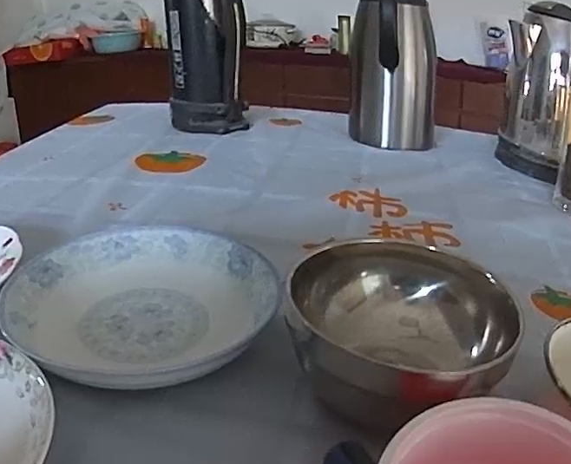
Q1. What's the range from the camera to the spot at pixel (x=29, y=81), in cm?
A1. 261.0cm.

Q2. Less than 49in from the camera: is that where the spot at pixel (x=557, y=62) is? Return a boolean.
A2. True

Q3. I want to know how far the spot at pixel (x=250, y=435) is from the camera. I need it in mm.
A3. 248mm.

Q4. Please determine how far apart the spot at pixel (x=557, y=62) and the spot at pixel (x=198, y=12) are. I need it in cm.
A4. 51.0cm.

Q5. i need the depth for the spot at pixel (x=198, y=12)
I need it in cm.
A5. 71.5cm.

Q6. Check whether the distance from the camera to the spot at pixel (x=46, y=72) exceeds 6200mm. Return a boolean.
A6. False

